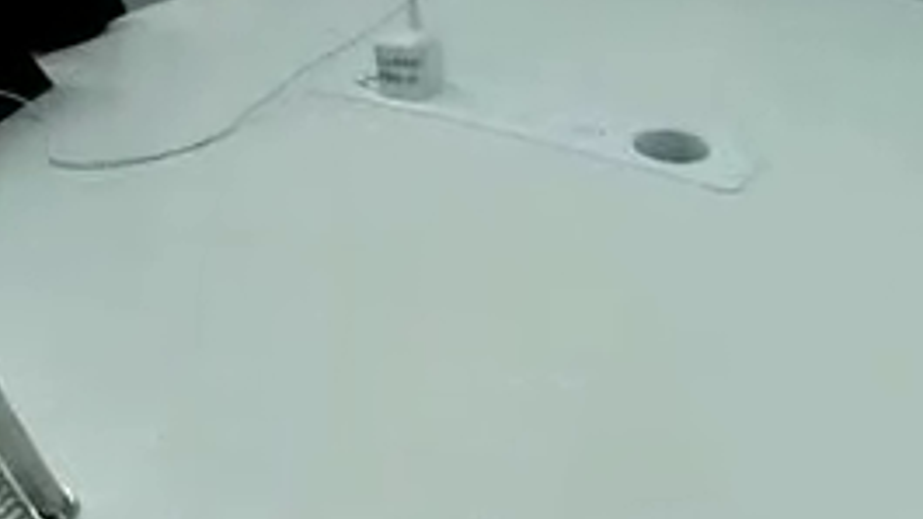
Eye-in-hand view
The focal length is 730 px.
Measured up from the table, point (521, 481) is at 0 mm.
